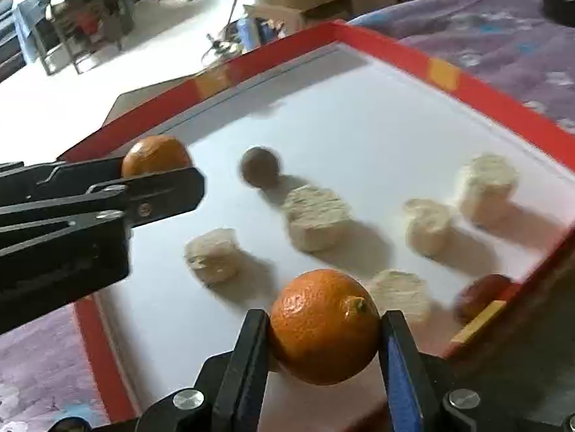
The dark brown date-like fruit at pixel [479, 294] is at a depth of 15.6 centimeters.
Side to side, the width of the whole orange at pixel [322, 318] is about 3.0 centimeters.
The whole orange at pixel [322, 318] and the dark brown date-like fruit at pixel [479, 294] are 8.2 centimeters apart.
